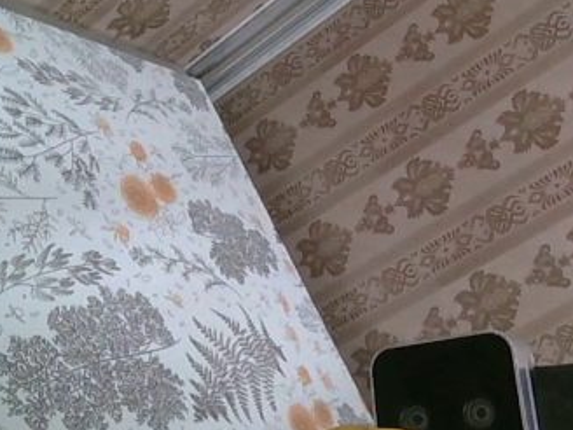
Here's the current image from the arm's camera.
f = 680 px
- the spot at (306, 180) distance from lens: 801 millimeters
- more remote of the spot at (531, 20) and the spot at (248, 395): The spot at (531, 20)
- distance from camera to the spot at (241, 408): 531 millimeters
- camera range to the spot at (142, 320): 493 millimeters
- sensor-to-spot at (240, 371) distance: 556 millimeters
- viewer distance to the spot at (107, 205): 533 millimeters
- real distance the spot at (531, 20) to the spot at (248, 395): 473 millimeters
